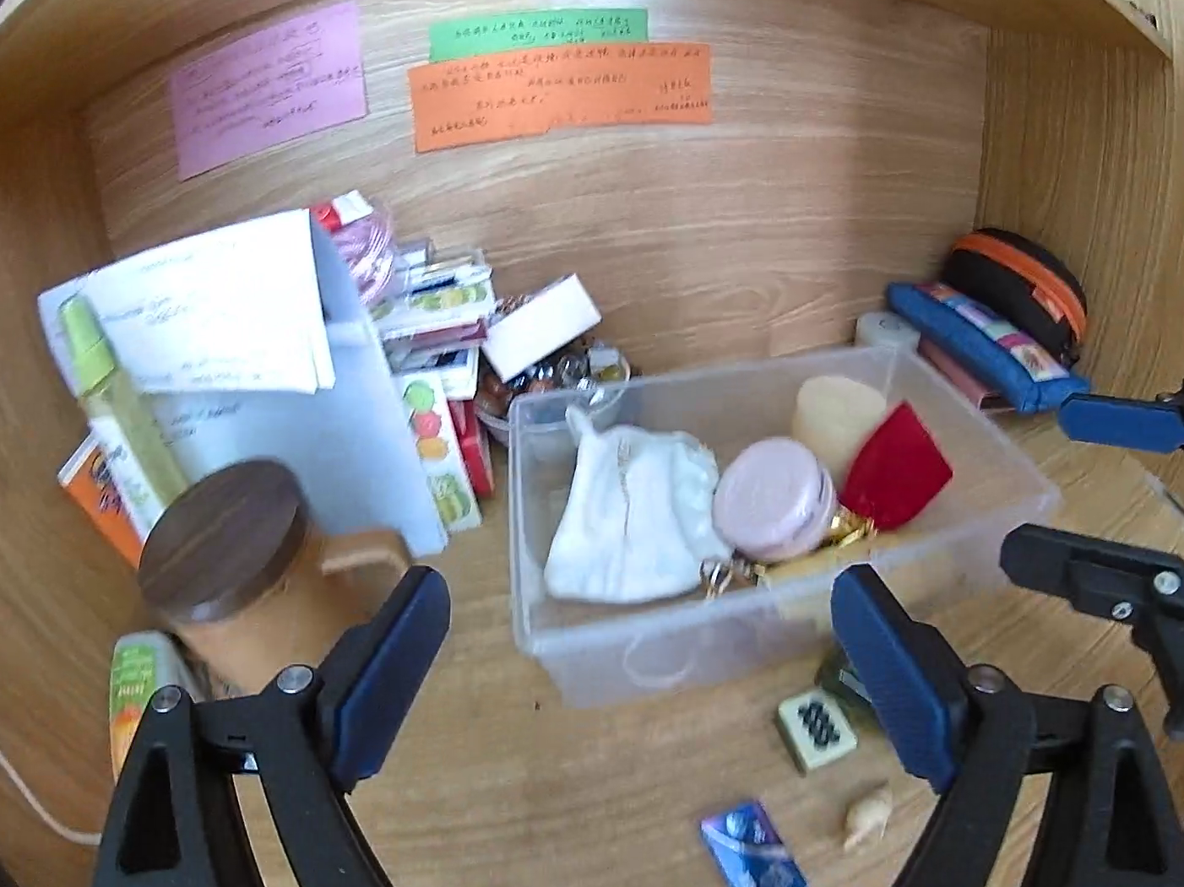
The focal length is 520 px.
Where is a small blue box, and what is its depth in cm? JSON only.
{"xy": [757, 865], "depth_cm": 14.2}
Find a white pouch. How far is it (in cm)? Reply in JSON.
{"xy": [634, 538], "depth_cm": 25.1}
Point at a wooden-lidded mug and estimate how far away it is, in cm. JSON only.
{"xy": [236, 564], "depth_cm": 13.8}
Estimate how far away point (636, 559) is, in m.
0.249
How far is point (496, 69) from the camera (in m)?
0.267
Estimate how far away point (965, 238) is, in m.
0.412
